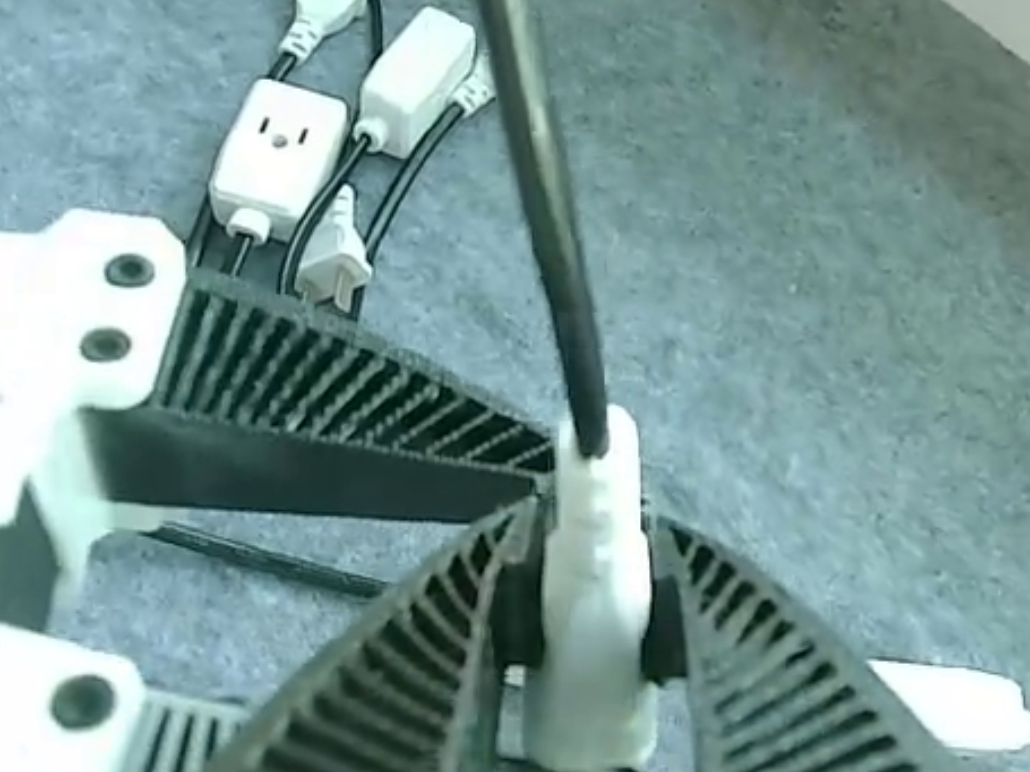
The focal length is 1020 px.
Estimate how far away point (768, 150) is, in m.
0.41
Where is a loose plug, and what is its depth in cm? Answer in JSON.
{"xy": [327, 3], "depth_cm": 36.5}
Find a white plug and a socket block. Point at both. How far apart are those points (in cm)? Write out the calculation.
White plug: at (589, 623), depth ~ 11.2 cm
Socket block: at (275, 150), depth ~ 31.6 cm
Offset in the image plane ~ 14.5 cm
Depth offset = 31.6 - 11.2 = 20.4 cm
Distance = sqrt(offset in the image plane**2 + depth offset**2) = sqrt(14.5**2 + 20.4**2) = 25.0 cm
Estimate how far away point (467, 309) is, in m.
0.33
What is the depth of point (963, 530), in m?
0.34
